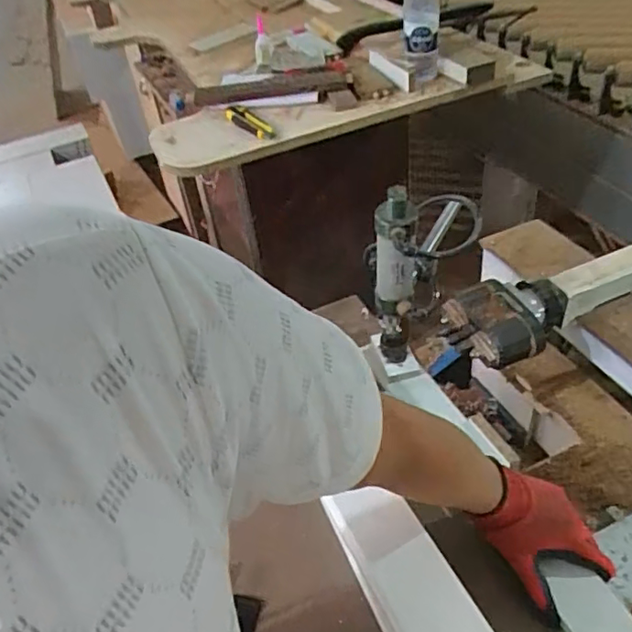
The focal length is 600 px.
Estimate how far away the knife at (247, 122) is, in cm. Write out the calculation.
Edge pixels: (227, 106), (272, 138)
Actual span across the view ≈ 10.0 cm
Span in pixels = √((272 − 227)² + (138 − 106)²) = 55 px
Distance from the camera = focal length × actual span ÷ span in pixels = 600 × 10.0 ÷ 55 = 109.1 cm
